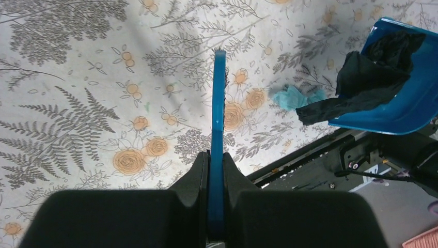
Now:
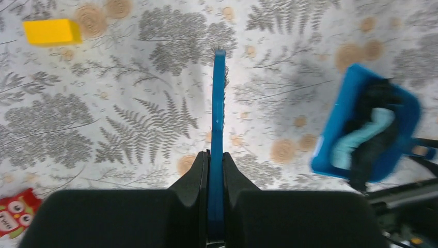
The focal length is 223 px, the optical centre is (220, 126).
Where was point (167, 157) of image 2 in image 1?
[96, 159]
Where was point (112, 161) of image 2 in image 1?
[33, 182]
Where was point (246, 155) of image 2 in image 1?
[188, 131]
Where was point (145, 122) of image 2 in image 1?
[51, 130]
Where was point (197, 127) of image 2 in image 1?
[118, 118]
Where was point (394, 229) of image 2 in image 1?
[363, 158]
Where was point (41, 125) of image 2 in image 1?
out of view
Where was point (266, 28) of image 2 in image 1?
out of view
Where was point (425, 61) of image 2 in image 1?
out of view
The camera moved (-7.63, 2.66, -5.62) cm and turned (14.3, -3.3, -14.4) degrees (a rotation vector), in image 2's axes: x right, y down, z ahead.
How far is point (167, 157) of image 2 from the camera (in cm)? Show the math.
Match in image 1: (96, 159)
Lens distortion: small
Corrected for the turn = (96, 159) rotated by (-14.3, 3.3, 14.4) degrees = (95, 185)
Disparity in x = 95 - 167 = -72 px
Pixels from centre = 95 - 220 = -125 px
Depth = (focal length * move right - pixels from centre * move ahead) / disparity = (223 * (-7.63) - (-125) * (-5.62)) / (-72) = (-1701.49 - 702.5) / (-72) = -2403.99 / (-72) = 33.4 cm
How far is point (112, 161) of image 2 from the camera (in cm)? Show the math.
Match in image 1: (33, 182)
Lens distortion: small
Corrected for the turn = (33, 182) rotated by (-14.3, 3.3, 14.4) degrees = (27, 191)
Disparity in x = 27 - 112 = -85 px
Pixels from centre = 27 - 220 = -193 px
Depth = (focal length * move right - pixels from centre * move ahead) / disparity = (223 * (-7.63) - (-193) * (-5.62)) / (-85) = (-1701.49 - 1084.66) / (-85) = -2786.15 / (-85) = 32.8 cm
